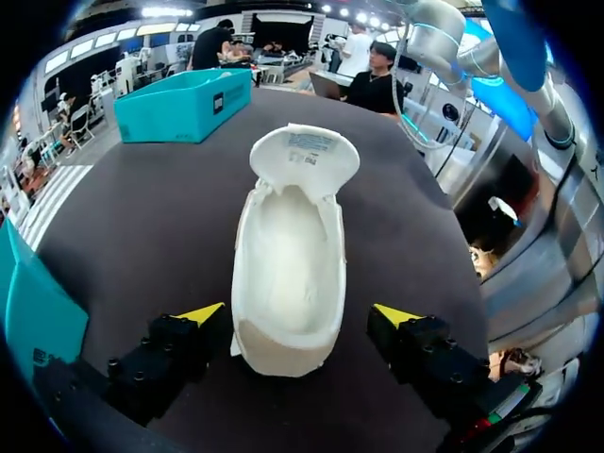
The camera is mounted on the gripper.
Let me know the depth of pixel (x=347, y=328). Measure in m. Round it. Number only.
0.21
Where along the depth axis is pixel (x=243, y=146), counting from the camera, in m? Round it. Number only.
0.40
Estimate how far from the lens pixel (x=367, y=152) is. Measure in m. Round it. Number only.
0.48
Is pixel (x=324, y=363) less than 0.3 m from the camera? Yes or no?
yes
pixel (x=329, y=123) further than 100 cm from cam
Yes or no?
no
